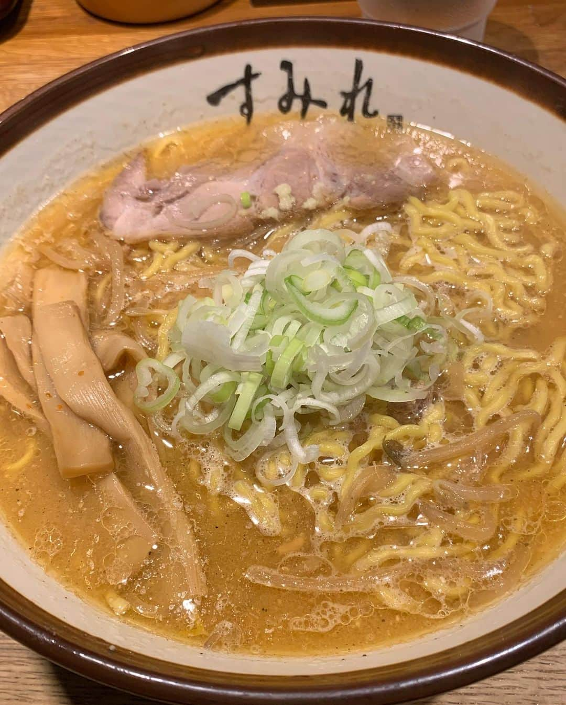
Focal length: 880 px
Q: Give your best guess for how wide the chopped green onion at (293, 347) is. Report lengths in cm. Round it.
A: 10 centimeters
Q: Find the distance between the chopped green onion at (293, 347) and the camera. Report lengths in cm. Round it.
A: 25 centimeters
